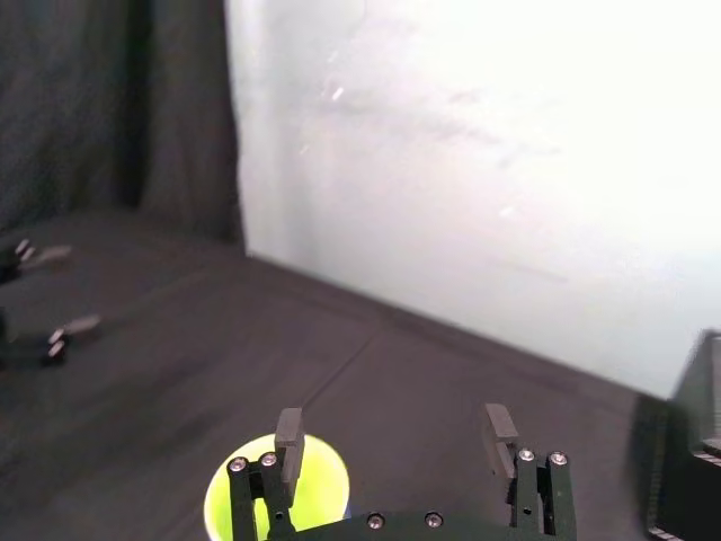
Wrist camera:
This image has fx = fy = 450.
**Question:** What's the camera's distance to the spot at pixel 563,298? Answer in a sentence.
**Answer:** The range from the camera to the spot at pixel 563,298 is 68 cm.

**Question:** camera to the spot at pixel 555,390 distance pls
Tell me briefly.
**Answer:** The spot at pixel 555,390 sits 40 cm from the camera.

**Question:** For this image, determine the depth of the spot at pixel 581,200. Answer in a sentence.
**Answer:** From the viewpoint of this photo, the spot at pixel 581,200 is 61 cm away.

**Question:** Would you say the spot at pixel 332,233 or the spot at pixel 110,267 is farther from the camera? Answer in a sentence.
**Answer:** When the spot at pixel 332,233 and the spot at pixel 110,267 are compared by camera distance, the farther is the spot at pixel 332,233.

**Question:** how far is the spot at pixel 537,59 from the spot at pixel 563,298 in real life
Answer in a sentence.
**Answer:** The Euclidean distance from the spot at pixel 563,298 to the spot at pixel 537,59 measures 34 cm.

